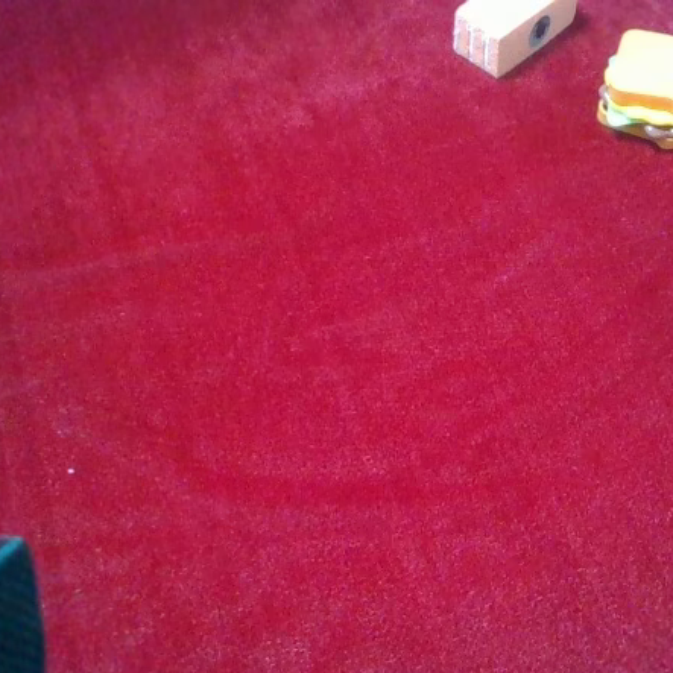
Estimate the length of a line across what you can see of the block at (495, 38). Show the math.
True size ~ 5.7 cm
Edge pixels: (453, 38), (553, 38)
Size in pixels = 553 - 453 = 100 px
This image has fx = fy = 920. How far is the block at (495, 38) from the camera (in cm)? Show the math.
Distance from the camera = focal length * true size / size in pixels = 920 * 5.7 / 100 = 52.4 cm
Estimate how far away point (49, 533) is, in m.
0.38
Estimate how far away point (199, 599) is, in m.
0.37
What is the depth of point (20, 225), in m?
0.46
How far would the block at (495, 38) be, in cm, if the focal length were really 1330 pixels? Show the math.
Distance from the camera = focal length * true size / size in pixels = 1330 * 5.7 / 100 = 75.8 cm
